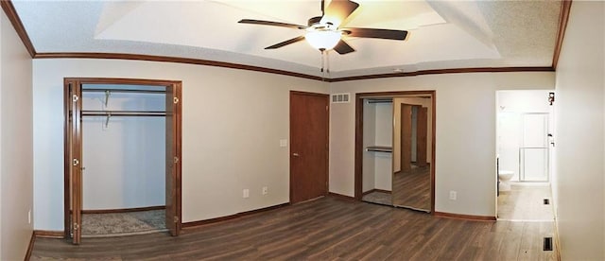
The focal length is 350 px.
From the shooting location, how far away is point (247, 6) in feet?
11.9

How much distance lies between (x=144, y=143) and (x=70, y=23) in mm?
2617

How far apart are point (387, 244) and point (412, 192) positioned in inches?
101

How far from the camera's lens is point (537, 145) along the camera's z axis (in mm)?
7211

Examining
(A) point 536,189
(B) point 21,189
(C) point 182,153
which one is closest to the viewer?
(B) point 21,189

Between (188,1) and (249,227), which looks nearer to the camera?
(188,1)

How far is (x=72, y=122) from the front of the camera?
3863mm

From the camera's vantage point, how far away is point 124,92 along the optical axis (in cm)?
518

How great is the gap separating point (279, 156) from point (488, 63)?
320 centimetres

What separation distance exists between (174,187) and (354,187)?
3078 millimetres

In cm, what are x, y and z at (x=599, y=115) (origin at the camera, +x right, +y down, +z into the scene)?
(119, -6, 140)

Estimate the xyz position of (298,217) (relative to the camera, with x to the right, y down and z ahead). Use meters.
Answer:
(-0.06, 1.24, 5.02)

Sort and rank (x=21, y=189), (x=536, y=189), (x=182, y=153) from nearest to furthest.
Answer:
(x=21, y=189)
(x=182, y=153)
(x=536, y=189)

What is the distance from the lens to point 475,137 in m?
4.94

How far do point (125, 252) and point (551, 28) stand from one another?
4525 millimetres

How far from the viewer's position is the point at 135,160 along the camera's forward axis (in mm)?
5445

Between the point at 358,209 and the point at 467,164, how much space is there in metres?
1.72

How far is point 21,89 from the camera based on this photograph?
328 cm

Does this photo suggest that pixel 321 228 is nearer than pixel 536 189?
Yes

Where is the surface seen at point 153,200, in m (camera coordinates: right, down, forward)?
(-2.36, 1.10, 5.54)

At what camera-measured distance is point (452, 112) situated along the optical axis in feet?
16.6

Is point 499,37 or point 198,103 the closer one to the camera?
point 499,37

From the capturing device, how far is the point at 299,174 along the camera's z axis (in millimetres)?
5832
